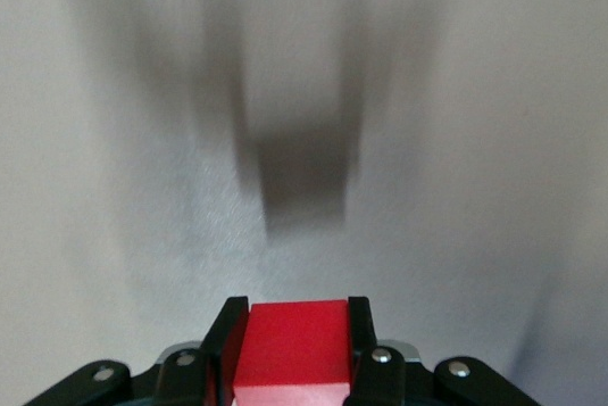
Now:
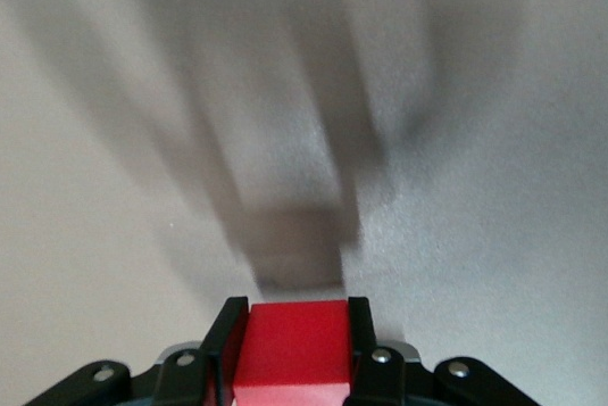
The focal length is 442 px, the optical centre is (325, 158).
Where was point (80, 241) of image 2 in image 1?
out of view
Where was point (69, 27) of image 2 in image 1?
out of view
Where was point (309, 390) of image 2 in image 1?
moved
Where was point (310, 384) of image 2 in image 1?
moved
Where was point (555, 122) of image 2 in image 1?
out of view
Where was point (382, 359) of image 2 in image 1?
on the gripper
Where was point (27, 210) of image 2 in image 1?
out of view
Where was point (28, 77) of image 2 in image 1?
out of view
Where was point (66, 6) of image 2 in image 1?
out of view
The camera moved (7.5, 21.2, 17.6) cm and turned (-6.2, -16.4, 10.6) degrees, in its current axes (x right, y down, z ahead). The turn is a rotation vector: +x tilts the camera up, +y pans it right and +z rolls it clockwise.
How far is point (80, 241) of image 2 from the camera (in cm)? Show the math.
Match in image 1: out of view, so can't triangulate
Depth ≈ 17.1 cm
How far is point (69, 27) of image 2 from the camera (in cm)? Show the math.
Match in image 1: out of view, so can't triangulate
Depth ≈ 12.8 cm
